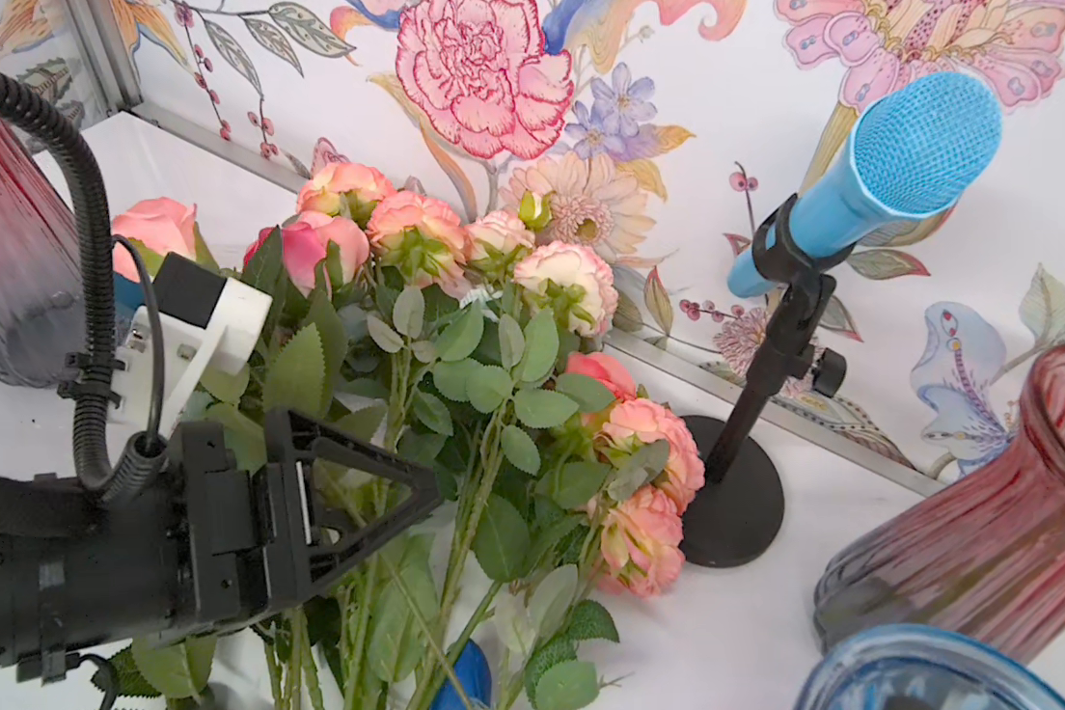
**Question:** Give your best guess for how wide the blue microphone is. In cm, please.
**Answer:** 4.4cm, roughly.

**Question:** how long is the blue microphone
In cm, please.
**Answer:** Approximately 10.5cm.

